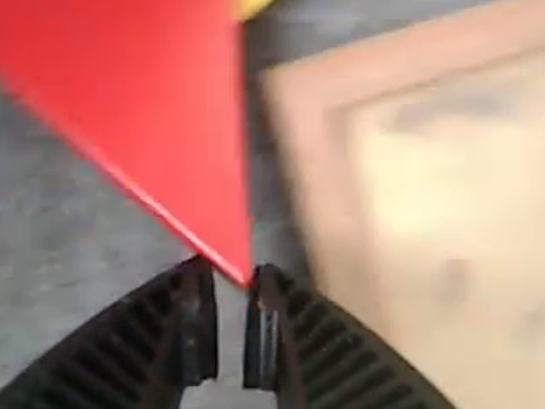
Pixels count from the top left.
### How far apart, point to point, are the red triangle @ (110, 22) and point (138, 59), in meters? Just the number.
0.007

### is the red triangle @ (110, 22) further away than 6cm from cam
yes

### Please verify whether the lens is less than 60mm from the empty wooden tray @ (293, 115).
no

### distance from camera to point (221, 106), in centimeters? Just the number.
12.8

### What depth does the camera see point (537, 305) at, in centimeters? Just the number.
16.5

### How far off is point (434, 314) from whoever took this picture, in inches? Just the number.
6.4

